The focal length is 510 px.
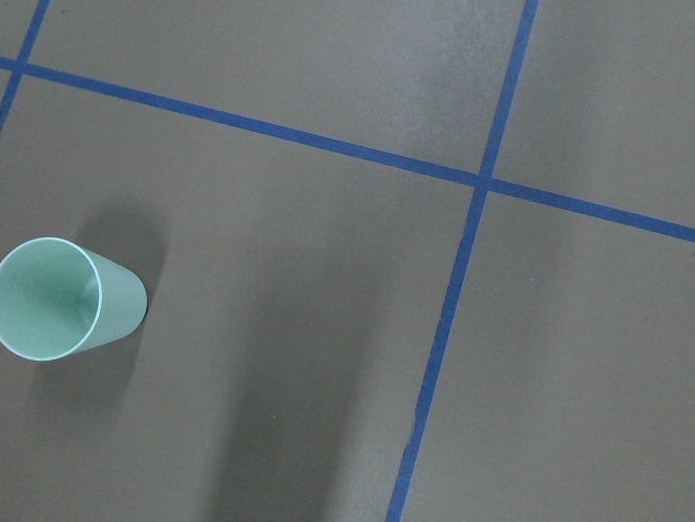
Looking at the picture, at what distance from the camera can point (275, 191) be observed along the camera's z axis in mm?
403

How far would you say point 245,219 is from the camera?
15.86 inches

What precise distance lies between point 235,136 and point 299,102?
0.059 metres

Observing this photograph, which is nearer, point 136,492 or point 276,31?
point 136,492

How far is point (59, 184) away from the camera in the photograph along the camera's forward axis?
1.373 feet

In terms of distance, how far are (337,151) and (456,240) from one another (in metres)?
0.117

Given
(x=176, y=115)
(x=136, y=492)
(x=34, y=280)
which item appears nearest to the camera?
(x=34, y=280)

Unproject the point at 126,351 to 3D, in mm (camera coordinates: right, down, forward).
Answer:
(-173, 71, 398)

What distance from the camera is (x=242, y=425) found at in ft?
1.260

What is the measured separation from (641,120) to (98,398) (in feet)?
1.549

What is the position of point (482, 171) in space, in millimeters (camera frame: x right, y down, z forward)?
(105, -69, 393)

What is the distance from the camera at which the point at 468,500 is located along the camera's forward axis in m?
0.365

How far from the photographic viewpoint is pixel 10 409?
15.71 inches

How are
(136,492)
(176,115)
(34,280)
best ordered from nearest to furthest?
1. (34,280)
2. (136,492)
3. (176,115)

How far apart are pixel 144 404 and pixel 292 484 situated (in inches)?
5.08

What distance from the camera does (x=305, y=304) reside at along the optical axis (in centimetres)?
39.1

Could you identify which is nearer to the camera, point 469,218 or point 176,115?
point 469,218

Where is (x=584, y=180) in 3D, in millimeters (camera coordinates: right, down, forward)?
(181, -61, 386)

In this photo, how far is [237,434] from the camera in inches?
15.09

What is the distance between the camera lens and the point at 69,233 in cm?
41.3

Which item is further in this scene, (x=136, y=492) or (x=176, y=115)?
(x=176, y=115)

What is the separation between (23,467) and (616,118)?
533 mm

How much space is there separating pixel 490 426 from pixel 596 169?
0.210 m
